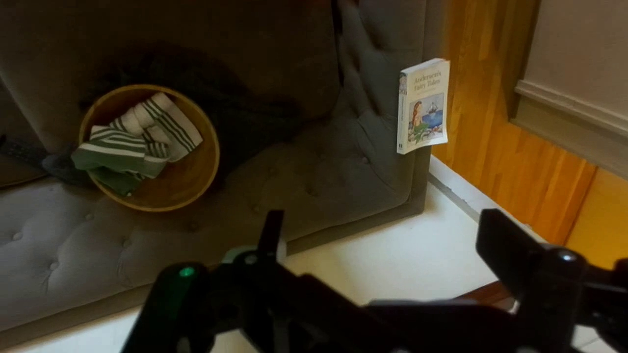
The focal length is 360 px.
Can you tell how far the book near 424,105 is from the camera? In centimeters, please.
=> 83.6
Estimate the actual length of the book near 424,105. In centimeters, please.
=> 20.9
